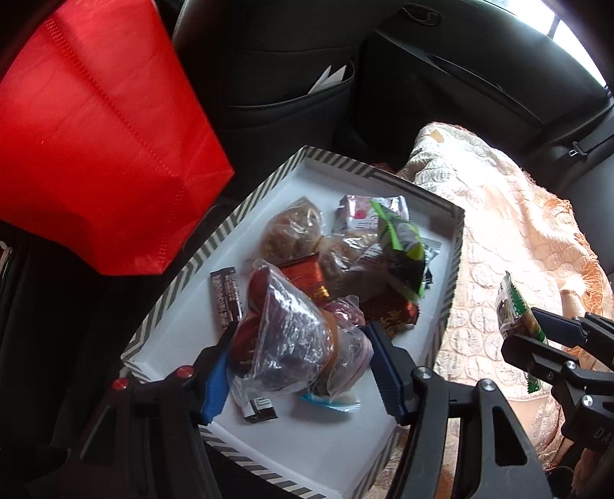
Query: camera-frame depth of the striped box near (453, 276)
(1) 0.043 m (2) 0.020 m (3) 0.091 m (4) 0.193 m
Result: (4)
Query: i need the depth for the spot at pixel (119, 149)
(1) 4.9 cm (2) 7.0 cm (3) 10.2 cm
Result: (3)
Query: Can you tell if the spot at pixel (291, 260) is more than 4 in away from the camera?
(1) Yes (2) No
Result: (1)
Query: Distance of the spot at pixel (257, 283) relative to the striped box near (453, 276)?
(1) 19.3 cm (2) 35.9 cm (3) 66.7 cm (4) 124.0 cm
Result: (1)
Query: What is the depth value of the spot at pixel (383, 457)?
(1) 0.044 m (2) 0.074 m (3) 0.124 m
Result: (3)
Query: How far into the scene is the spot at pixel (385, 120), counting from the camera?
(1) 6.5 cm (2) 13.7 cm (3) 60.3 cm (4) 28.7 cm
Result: (3)
